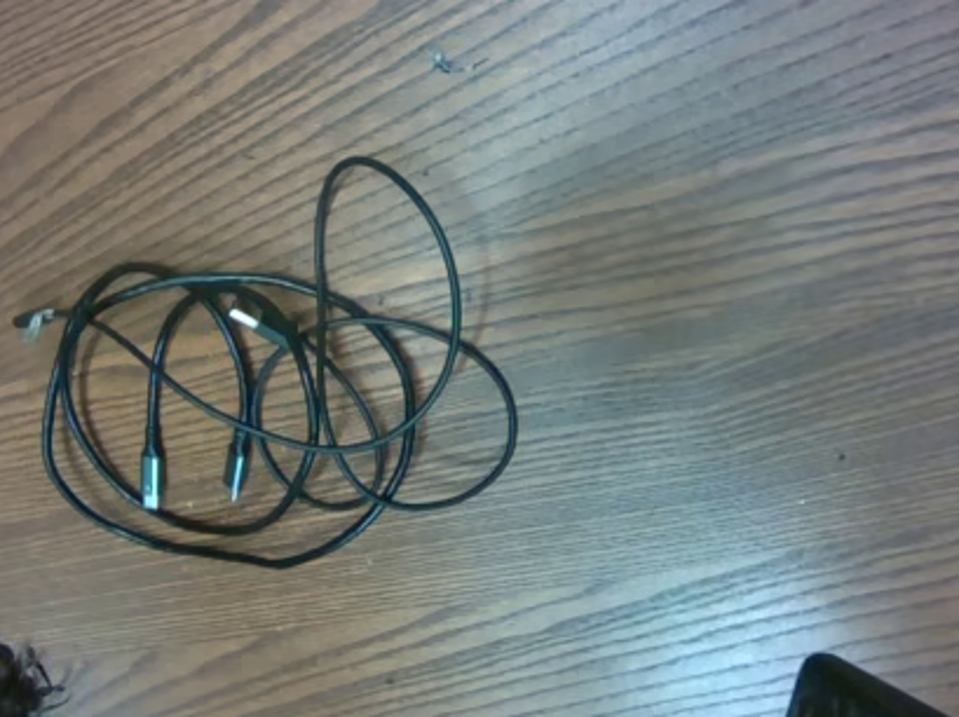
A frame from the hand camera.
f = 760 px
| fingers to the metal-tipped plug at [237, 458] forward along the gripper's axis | 0.256 metres. |
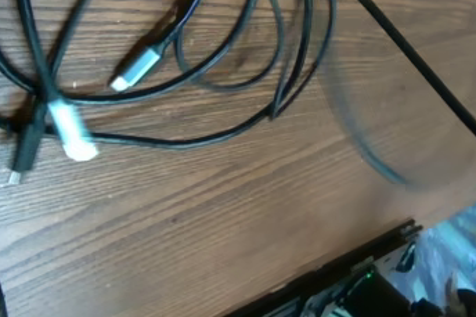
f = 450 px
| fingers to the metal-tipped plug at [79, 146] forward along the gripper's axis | 0.132 metres. |
